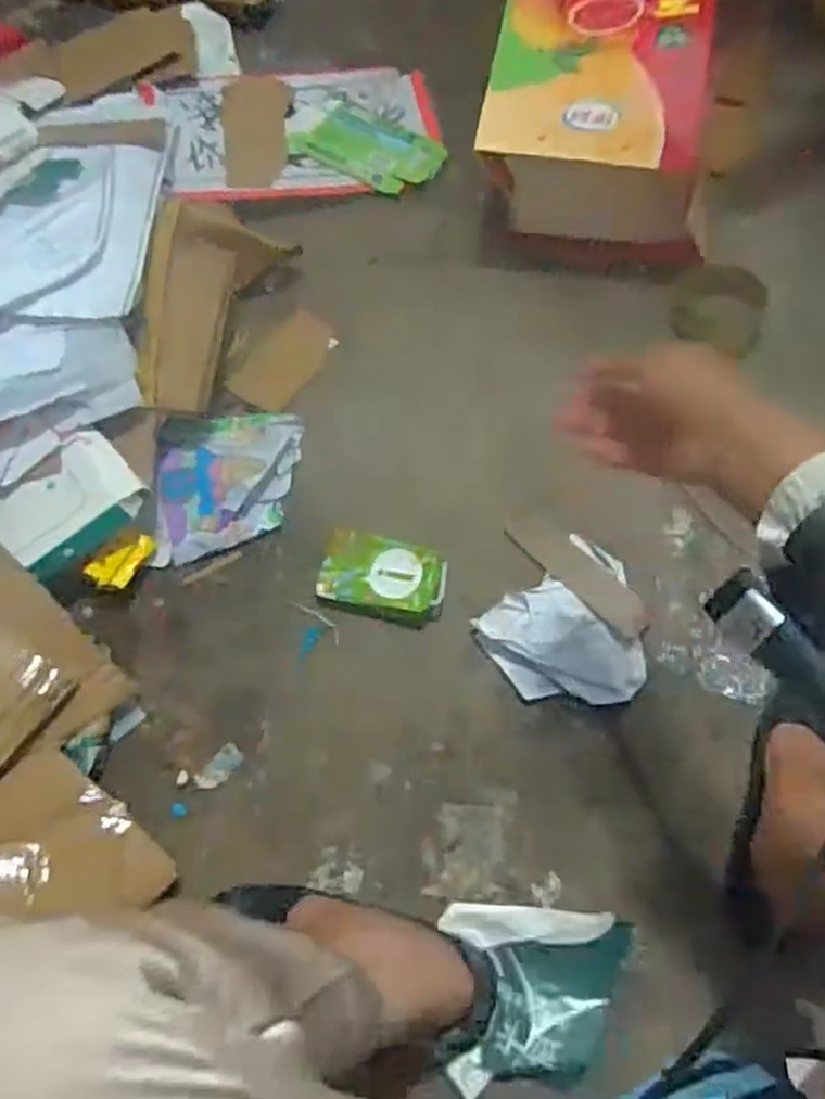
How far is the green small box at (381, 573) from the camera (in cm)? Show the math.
Edges: (320, 563), (444, 591)
Physical size ≈ 12.1 cm
Apparent size = √((444 − 320)² + (591 − 563)²) = 127 px
Focal length ≈ 840 px
Distance from the camera = focal length × physical size ÷ apparent size = 840 × 12.1 ÷ 127 = 80.0 cm
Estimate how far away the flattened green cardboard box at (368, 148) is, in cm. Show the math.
Edges: (293, 117), (435, 177)
Physical size ≈ 19.4 cm
Apparent size = √((435 − 293)² + (177 − 117)²) = 154 px
Distance from the camera = focal length × physical size ÷ apparent size = 840 × 19.4 ÷ 154 = 105.8 cm
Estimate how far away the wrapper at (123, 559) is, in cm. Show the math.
Edges: (86, 581), (155, 541)
Physical size ≈ 7.8 cm
Apparent size = √((155 − 86)² + (581 − 541)²) = 80 px
Distance from the camera = focal length × physical size ÷ apparent size = 840 × 7.8 ÷ 80 = 81.9 cm
